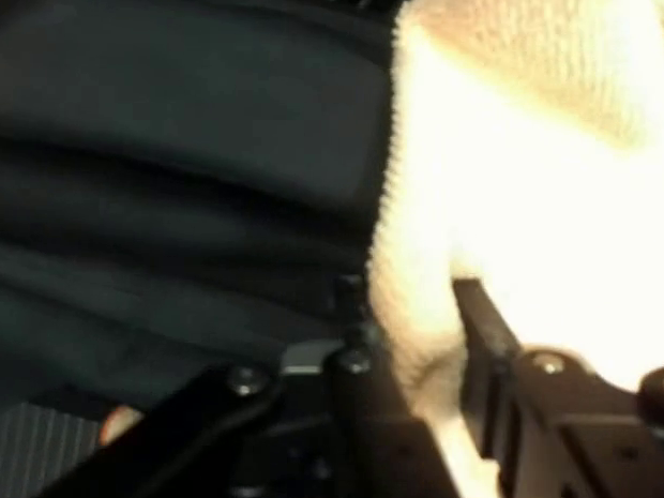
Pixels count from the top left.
Do you have the peach-cream cloth in sight? Yes or no?
yes
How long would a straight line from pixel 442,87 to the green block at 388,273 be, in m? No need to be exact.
I can't answer that: there isn't a green block in the photo.
Pixel 519,201 — depth, in m? No need to be exact.
That's 0.17 m.
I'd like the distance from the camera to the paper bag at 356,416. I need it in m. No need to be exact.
I don't see any paper bag in this image.
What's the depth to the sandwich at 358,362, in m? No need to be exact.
This photo doesn't show any sandwich.
